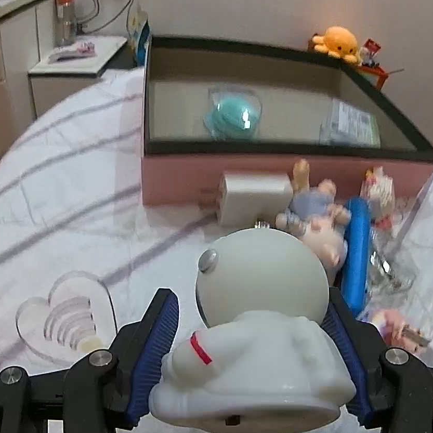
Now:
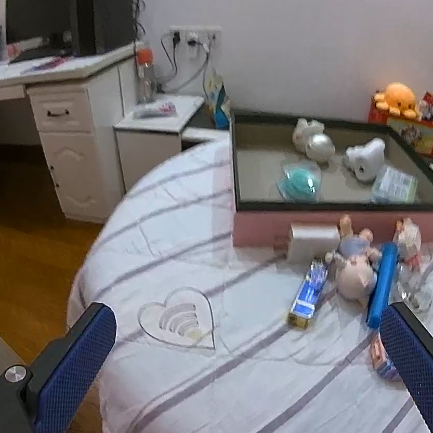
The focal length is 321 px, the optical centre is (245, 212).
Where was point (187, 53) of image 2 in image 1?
out of view
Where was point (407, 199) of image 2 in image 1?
[371, 142]
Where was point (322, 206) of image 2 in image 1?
[262, 147]
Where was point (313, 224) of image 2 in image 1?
[254, 173]
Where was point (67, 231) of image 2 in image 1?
out of view
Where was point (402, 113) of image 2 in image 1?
[342, 57]
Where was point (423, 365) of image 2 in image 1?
on the gripper
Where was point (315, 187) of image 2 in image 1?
[253, 122]
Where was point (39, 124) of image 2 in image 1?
out of view
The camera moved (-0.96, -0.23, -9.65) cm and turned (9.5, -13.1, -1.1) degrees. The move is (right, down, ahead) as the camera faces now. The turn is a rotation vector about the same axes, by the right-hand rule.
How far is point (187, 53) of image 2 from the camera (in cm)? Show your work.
Same point in image 1: out of view, so can't triangulate
Depth ≈ 134.7 cm
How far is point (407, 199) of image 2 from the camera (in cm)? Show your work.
Same point in image 1: (371, 142)
Lens distortion: too large to triangulate
Depth ≈ 36.6 cm
